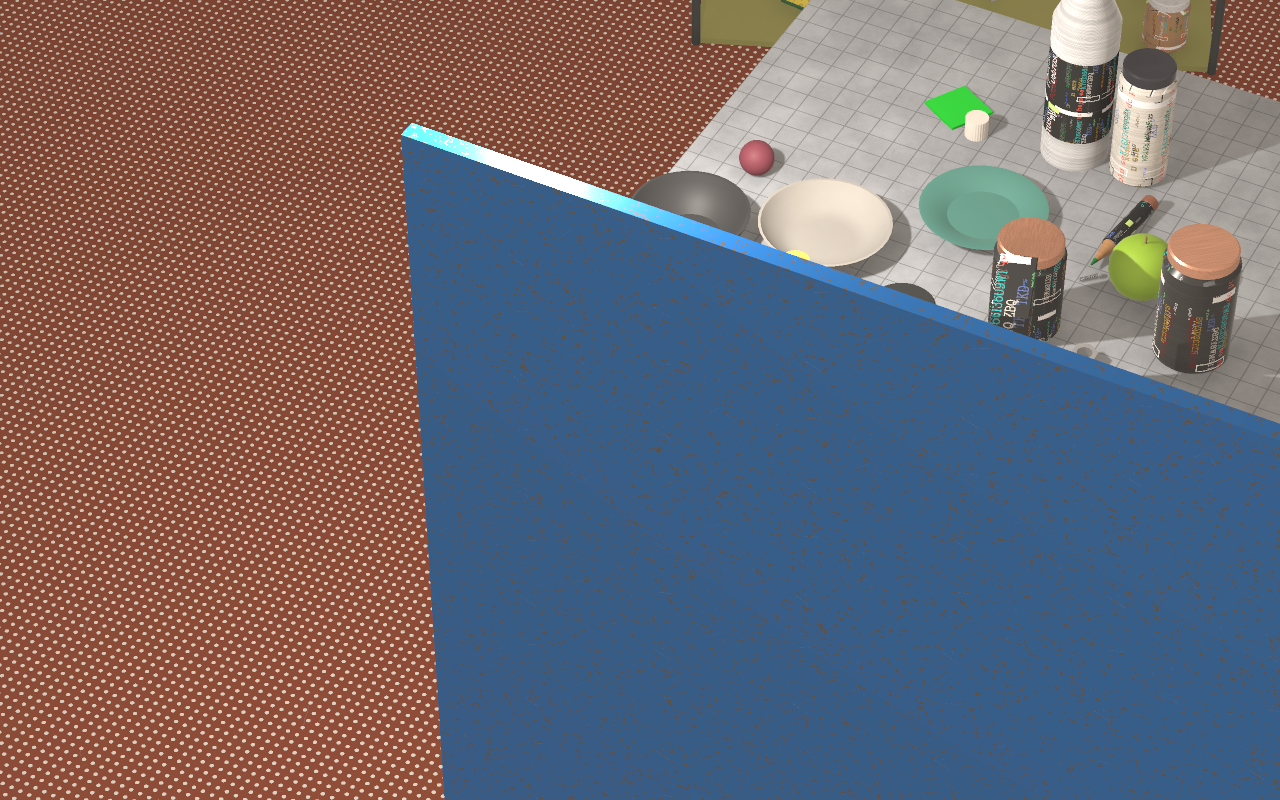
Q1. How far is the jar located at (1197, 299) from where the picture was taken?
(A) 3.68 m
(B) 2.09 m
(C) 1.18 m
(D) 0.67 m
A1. A

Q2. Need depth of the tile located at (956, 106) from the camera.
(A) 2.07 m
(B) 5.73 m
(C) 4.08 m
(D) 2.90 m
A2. C

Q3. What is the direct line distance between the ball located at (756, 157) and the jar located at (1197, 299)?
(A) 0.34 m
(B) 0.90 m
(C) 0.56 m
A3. C

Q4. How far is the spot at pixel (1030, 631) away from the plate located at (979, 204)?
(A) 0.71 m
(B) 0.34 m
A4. A

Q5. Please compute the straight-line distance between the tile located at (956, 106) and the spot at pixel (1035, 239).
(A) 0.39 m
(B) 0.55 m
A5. A

